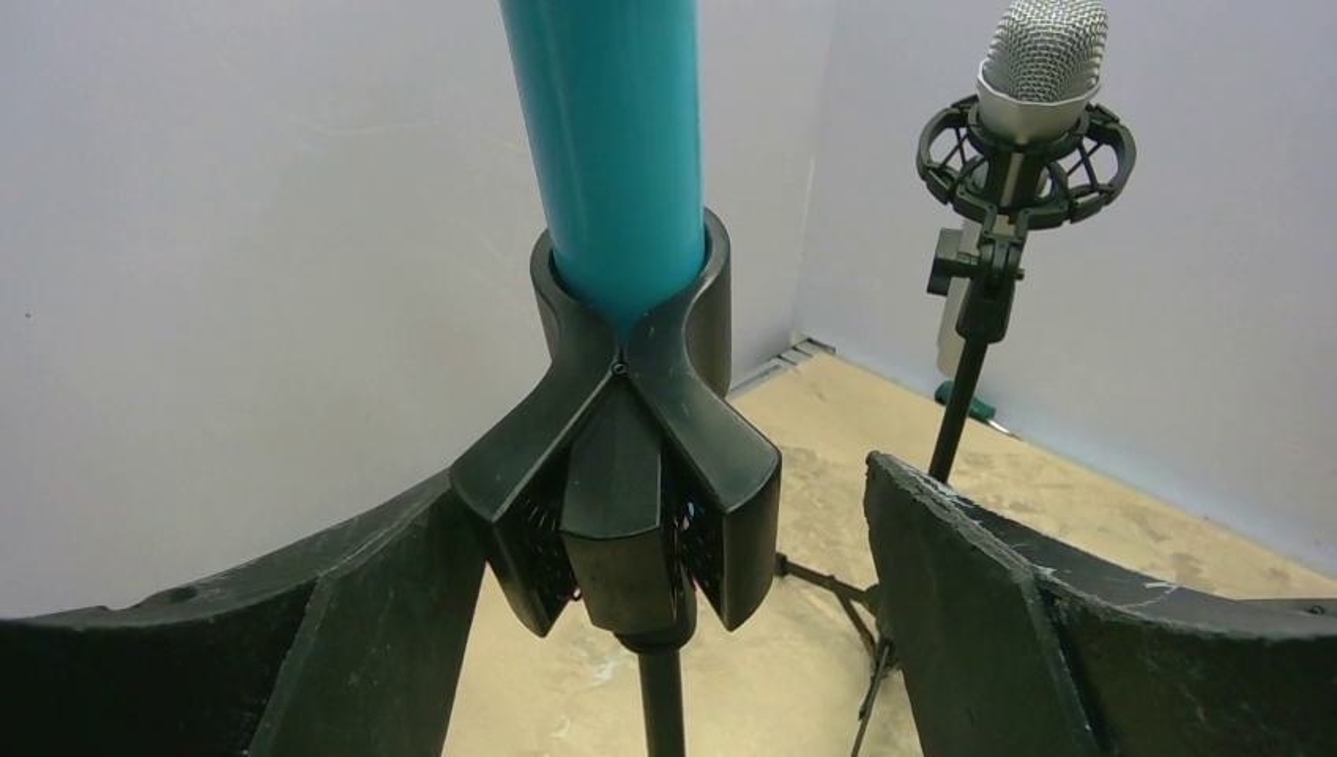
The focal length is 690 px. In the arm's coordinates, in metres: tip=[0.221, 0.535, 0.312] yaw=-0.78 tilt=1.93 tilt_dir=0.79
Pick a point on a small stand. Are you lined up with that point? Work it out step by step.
Small stand: at (615, 484)
Where the gripper would land if lowered straight down: (672, 508)
Error right in the picture ≈ -0.009 m
Error up in the picture ≈ -0.032 m, ignoring height (the point only appears above the landing spot because of the viewpoint)
Picture right, in the arm's axes = (cos(yaw), sin(yaw)) = (cos(-0.78), sin(-0.78)) = (0.711, -0.703)
Picture up, in the arm's axes = (-sin(yaw), cos(yaw)) = (0.703, 0.711)
Move = error right * picture right + error up * picture up = -0.009 * (0.711, -0.703) + (-0.032) * (0.703, 0.711) = (-0.029, -0.016) m
Goal = tip + move = (0.221, 0.535) + (-0.029, -0.016) = (0.192, 0.519) m
Length of the move = sqrt((-0.029)^2 + (-0.016)^2) = 0.033 m
Lined up (within 0.02 m)? 0.033 >= 0.02, so no
